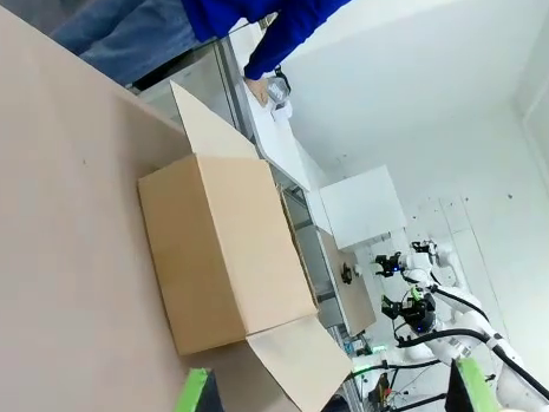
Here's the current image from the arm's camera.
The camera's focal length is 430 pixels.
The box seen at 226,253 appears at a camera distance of 0.53 metres.
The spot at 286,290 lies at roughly 0.66 metres from the camera.
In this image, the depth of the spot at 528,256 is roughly 2.80 metres.
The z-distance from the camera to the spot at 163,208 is 0.55 metres.
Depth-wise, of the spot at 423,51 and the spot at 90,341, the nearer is the spot at 90,341.
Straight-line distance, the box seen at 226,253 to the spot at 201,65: 2.03 metres.
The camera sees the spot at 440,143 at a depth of 3.24 metres.
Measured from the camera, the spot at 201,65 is 2.33 metres away.
